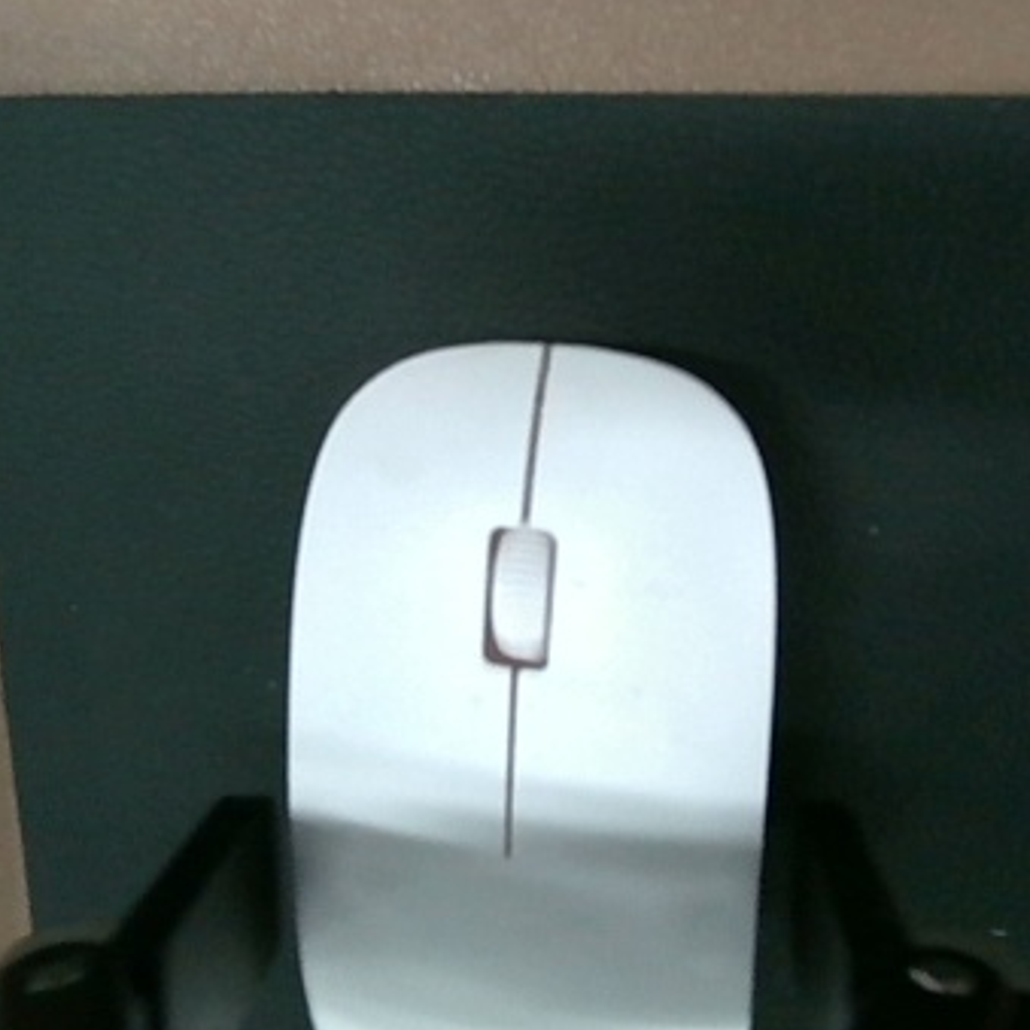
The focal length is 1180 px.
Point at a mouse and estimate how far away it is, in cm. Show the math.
Position in the image: (533, 721)
Opposite edges: (286, 743), (769, 757)
Apparent size = √((769 - 286)² + (757 - 743)²) = 483 px
True size ≈ 5.9 cm
Depth = focal length × true size / apparent size = 1180 × 5.9 / 483 = 14.4 cm
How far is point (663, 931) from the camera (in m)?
0.144
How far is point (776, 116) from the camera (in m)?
0.136
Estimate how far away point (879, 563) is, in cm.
14.6
